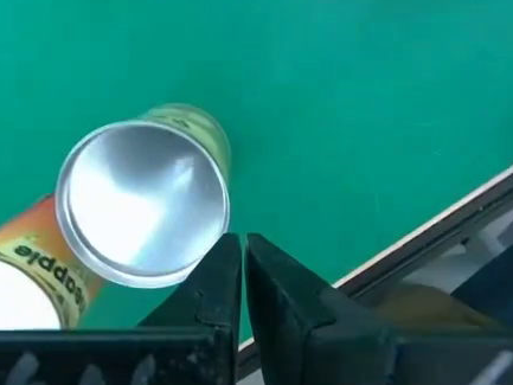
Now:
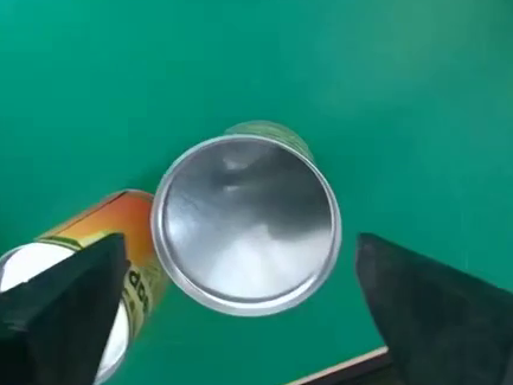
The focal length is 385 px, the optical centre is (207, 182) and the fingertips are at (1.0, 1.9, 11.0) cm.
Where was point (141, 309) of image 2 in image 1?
[73, 301]
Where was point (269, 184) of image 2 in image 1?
[160, 164]
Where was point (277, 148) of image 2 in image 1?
[156, 130]
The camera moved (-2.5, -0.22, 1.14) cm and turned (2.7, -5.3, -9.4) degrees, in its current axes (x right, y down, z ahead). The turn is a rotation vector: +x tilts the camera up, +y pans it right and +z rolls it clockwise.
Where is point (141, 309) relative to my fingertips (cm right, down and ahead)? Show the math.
Same point in image 1: (73, 301)
Lens distortion: small
Corrected for the turn = (73, 301) rotated by (-2.7, 5.3, 9.4) degrees = (91, 297)
Parallax in x = 91 - 141 = -50 px
Pixels from centre = 91 - 207 = -116 px
Depth = (focal length * move right - pixels from centre * move ahead) / parallax = (385 * (-2.5) - (-116) * 1.14) / (-50) = (-962.5 - (-132.24)) / (-50) = -830.26 / (-50) = 16.6 cm
Right of the camera = (x - centre x) * depth / focal length = (141 - 207) * 16.6 / 385 = -2.8 cm
Down from the camera = (y - centre y) * depth / focal length = (309 - 182) * 16.6 / 385 = 5.5 cm
From the fingertips = (right, down, depth) - fingertips = (-2.8, 5.5, 16.6) - (1.0, 1.9, 11.0) = (-3.8, 3.6, 5.6) cm
Is that point where the fingertips would close? no
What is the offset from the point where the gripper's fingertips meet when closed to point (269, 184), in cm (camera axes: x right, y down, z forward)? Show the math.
Same point in image 1: (160, 164)
Lens distortion: small
Corrected for the turn = (160, 164) rotated by (-2.7, 5.3, 9.4) degrees = (198, 178)
Parallax in x = 198 - 269 = -71 px
Pixels from centre = 198 - 207 = -9 px
Depth = (focal length * move right - pixels from centre * move ahead) / parallax = (385 * (-2.5) - (-9) * 1.14) / (-71) = (-962.5 - (-10.26)) / (-71) = -952.24 / (-71) = 13.4 cm
Right of the camera = (x - centre x) * depth / focal length = (269 - 207) * 13.4 / 385 = 2.2 cm
Down from the camera = (y - centre y) * depth / focal length = (184 - 182) * 13.4 / 385 = 0.1 cm
From the fingertips = (right, down, depth) - fingertips = (2.2, 0.1, 13.4) - (1.0, 1.9, 11.0) = (1.2, -1.8, 2.4) cm
Is that point where the fingertips would close? no
